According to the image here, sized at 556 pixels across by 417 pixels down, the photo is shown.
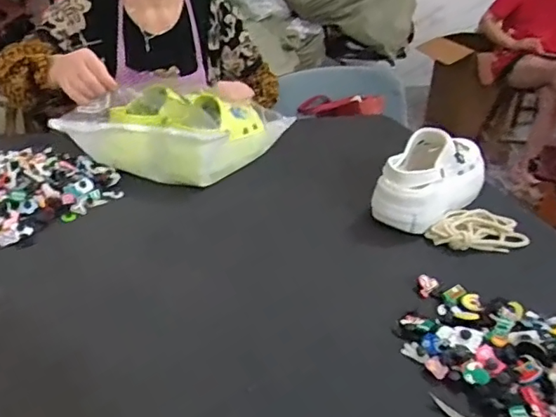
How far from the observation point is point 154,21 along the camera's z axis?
1185mm

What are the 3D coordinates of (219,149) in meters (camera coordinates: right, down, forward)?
(-0.092, -0.092, 0.846)

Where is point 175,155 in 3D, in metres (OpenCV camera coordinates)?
(-0.162, -0.083, 0.847)

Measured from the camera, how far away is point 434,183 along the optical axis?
75.8 cm

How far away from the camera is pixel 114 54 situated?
117.6 centimetres

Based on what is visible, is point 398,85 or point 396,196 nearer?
point 396,196

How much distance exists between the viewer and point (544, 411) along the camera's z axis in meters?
0.476

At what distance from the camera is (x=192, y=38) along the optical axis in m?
1.222

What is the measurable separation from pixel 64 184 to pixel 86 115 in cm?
13.6

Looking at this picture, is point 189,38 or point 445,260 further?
point 189,38

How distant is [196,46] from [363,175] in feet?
1.986

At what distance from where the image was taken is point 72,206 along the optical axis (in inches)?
31.01

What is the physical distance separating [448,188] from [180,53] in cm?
72.8

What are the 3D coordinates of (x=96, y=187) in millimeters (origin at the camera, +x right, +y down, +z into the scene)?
(-279, -32, 826)

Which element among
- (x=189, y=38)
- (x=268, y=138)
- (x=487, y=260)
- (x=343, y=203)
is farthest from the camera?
(x=189, y=38)

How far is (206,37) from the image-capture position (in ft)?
4.048

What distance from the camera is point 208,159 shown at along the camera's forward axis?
84.2 centimetres

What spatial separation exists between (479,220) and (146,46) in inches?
31.69

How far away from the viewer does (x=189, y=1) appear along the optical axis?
1197mm

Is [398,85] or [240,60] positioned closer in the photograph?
[240,60]

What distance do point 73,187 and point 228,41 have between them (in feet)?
2.000

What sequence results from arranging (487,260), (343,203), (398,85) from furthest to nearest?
(398,85), (343,203), (487,260)

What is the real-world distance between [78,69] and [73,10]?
1.127 feet
